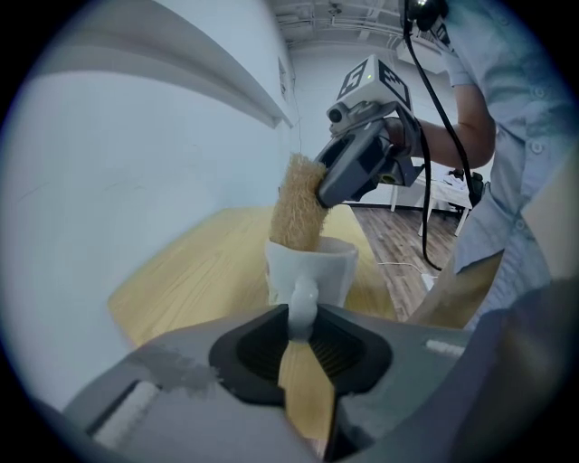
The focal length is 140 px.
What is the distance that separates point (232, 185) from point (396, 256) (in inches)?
64.31

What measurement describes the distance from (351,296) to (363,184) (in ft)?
0.525

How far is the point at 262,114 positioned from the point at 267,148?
353 millimetres

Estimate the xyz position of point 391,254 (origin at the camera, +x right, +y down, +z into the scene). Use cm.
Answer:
(106.9, 22.5, 126.8)

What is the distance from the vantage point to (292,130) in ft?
6.206

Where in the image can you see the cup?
(312, 264)

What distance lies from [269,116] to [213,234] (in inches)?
60.76

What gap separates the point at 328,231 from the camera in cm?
36.0

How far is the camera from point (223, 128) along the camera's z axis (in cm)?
60.5

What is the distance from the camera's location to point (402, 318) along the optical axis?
68.6 centimetres

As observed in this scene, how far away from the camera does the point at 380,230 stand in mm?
1719

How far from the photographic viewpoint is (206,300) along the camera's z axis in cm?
19.8

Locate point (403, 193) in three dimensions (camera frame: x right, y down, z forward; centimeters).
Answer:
(224.4, -79.4, 222.3)

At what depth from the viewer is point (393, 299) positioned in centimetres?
82.6

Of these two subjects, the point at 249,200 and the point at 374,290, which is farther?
the point at 249,200

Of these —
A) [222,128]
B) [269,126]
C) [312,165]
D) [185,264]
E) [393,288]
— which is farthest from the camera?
[269,126]

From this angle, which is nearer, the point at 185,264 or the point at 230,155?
the point at 185,264

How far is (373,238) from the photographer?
5.138 ft
